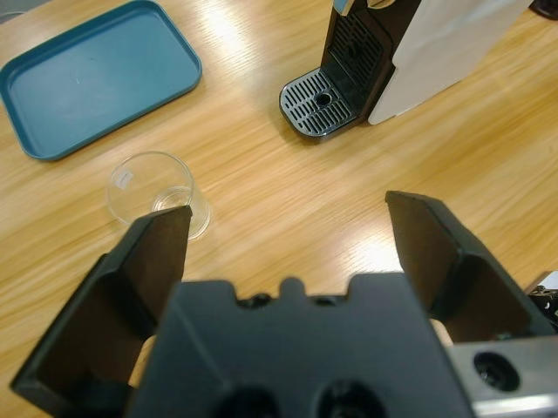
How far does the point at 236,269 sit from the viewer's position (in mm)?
294

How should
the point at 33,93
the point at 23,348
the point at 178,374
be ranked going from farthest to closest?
the point at 33,93 > the point at 23,348 > the point at 178,374

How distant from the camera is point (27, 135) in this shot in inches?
12.28

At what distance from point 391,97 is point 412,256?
25.7 cm

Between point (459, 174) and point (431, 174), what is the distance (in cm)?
3.9

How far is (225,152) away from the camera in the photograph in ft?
1.060

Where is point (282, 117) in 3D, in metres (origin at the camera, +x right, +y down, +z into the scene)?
(-0.004, -0.142, 0.338)

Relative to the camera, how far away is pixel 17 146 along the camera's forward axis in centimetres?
30.9

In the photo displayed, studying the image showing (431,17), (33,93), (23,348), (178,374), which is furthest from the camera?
(33,93)

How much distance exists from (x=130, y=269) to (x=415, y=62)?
294 mm

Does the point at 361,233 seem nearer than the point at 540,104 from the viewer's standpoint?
Yes

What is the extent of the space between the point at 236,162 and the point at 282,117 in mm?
87

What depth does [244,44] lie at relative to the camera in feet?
1.178

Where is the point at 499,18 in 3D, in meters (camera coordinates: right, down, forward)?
(0.215, -0.209, 0.249)

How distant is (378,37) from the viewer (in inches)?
8.99

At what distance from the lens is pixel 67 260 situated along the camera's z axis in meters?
0.284

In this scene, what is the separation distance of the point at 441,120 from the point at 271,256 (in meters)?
0.294

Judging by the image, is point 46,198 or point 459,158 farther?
point 459,158

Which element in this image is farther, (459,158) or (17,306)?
(459,158)

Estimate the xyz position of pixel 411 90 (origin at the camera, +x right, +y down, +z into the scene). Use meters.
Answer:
(0.145, -0.157, 0.298)

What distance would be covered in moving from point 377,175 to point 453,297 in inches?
10.65

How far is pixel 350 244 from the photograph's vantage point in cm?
30.7

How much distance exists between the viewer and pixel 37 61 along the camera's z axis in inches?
13.15
